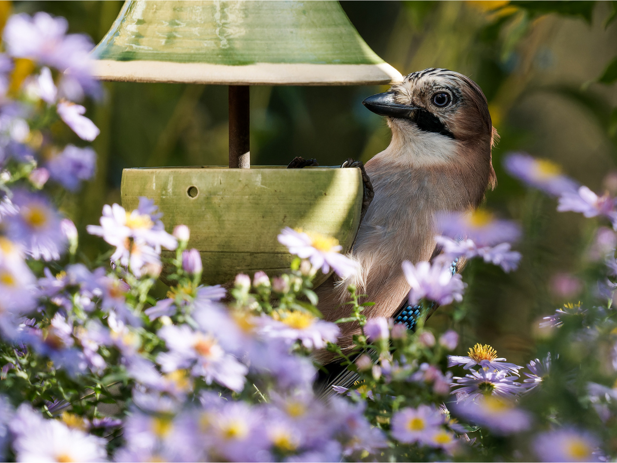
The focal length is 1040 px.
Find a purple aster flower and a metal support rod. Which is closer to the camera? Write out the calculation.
Purple aster flower: pixel (199, 357), depth ~ 41.3 cm
Metal support rod: pixel (238, 126), depth ~ 57.3 cm
Comparison: 41.3 < 57.3
Answer: purple aster flower
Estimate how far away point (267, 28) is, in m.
0.51
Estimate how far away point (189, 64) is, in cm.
49.2
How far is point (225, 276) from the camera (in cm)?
52.9
